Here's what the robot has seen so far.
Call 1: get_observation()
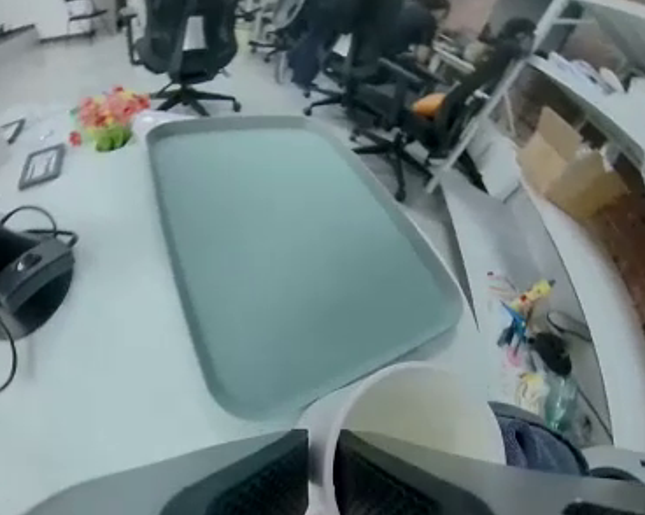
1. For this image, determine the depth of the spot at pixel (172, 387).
142mm
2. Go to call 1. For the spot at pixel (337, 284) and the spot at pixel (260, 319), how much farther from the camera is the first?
40mm
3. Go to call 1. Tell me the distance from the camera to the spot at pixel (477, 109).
1407mm
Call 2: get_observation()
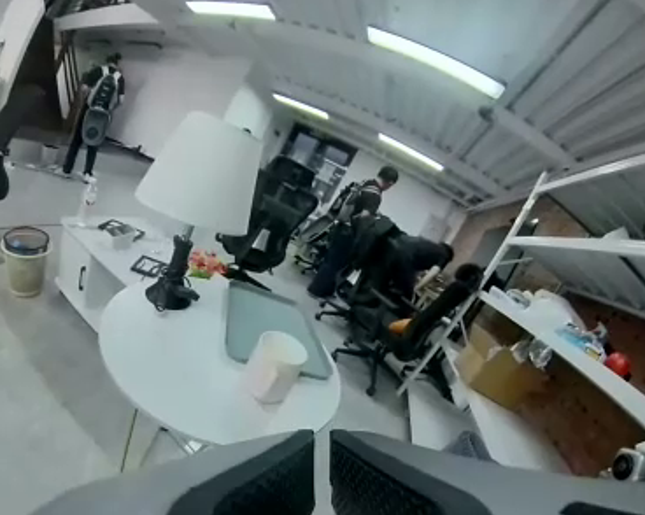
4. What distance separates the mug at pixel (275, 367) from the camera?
354mm
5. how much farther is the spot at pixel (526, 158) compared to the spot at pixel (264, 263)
1050mm
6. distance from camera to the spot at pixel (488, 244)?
2587mm
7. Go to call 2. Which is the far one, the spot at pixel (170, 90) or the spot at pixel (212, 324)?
the spot at pixel (170, 90)
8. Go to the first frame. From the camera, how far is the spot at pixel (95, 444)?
105mm
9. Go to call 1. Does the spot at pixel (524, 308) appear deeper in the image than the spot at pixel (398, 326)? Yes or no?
yes
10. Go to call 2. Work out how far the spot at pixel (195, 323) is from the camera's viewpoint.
481mm
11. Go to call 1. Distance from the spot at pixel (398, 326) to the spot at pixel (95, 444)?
240mm
